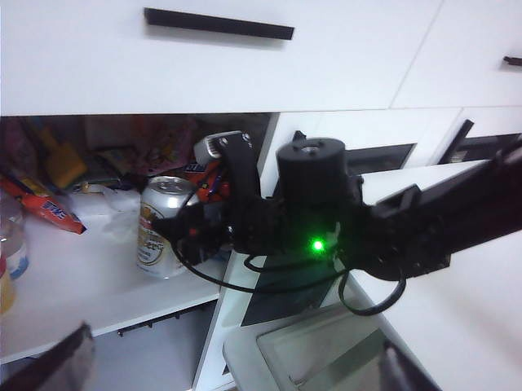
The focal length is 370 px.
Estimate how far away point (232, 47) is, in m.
0.39
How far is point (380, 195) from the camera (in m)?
0.60
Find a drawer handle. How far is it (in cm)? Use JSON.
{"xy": [164, 18], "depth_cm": 32.9}
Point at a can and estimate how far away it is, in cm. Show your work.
Location: (165, 193)
Edges: (158, 277), (169, 176)
Size in pixels = sqrt((169 - 158)^2 + (277 - 176)^2) = 102 px
True size ≈ 12.6 cm
Depth = focal length * true size / size in pixels = 370 * 12.6 / 102 = 45.7 cm
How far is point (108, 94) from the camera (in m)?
0.36
